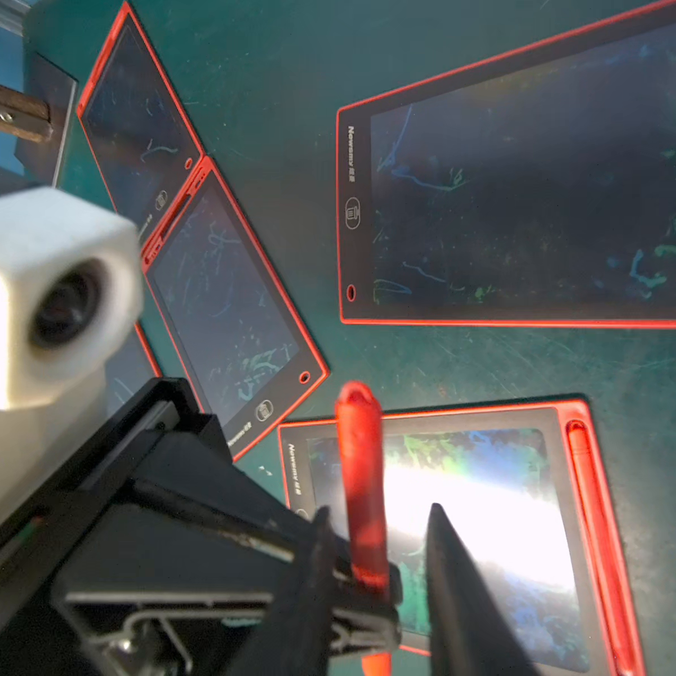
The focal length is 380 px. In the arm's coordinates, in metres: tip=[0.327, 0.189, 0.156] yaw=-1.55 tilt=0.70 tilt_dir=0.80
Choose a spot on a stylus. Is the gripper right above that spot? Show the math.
Stylus: at (357, 404)
Going straight down, the gripper lands at: (390, 540)
Error right in the image ≈ -0.002 m
Error up in the image ≈ 0.034 m
Image right, in the arm's axes = (cos(yaw), sin(yaw)) = (cos(-1.55), sin(-1.55)) = (0.021, -1.000)
Image up, in the arm's axes = (-sin(yaw), cos(yaw)) = (1.000, 0.021)
Move = error right · image right + error up · image up = -0.002 · (0.021, -1.000) + 0.034 · (1.000, 0.021) = (0.034, 0.003) m
Target = tip + move = (0.327, 0.189) + (0.034, 0.003) = (0.361, 0.192) m
Length of the move = √(0.034² + 0.003²) = 0.034 m
Lined up (within 0.02 m)? 0.034 ≥ 0.02, so no
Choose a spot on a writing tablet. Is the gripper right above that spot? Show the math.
Writing tablet: at (552, 184)
Going straight down, the gripper lands at: (390, 540)
Error right in the image ≈ 0.024 m
Error up in the image ≈ 0.123 m
Image right, in the arm's axes = (cos(yaw), sin(yaw)) = (cos(-1.55), sin(-1.55)) = (0.021, -1.000)
Image up, in the arm's axes = (-sin(yaw), cos(yaw)) = (1.000, 0.021)
Move = error right · image right + error up · image up = 0.024 · (0.021, -1.000) + 0.123 · (1.000, 0.021) = (0.124, -0.021) m
Target = tip + move = (0.327, 0.189) + (0.124, -0.021) = (0.451, 0.168) m
Length of the move = √(0.124² + (-0.021)²) = 0.126 m
Lined up (within 0.02 m)? 0.126 ≥ 0.02, so no
